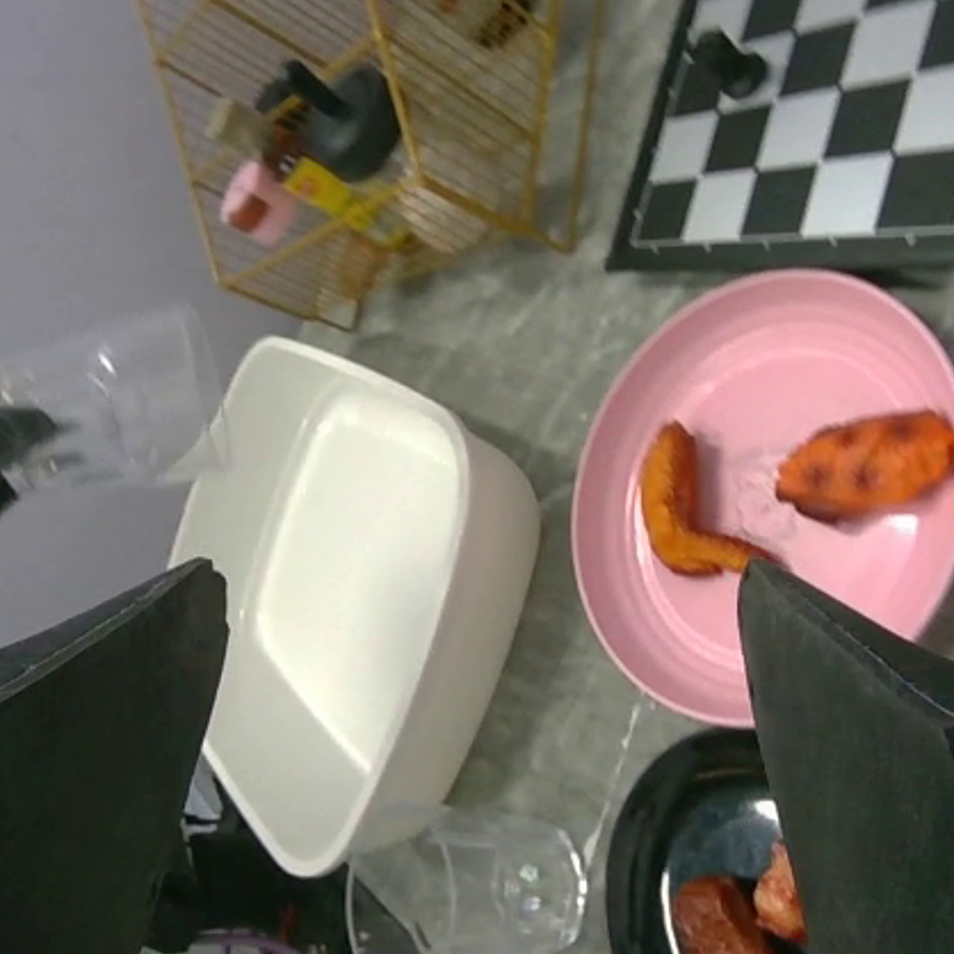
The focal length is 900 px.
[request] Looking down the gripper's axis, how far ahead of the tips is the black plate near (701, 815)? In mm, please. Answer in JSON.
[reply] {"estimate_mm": 50}
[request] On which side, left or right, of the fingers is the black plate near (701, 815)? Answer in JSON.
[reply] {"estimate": "right"}
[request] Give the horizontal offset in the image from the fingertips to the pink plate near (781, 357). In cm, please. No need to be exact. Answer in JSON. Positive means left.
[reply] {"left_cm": -13}
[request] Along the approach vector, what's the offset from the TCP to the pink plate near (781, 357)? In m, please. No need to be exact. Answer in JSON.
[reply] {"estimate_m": 0.22}
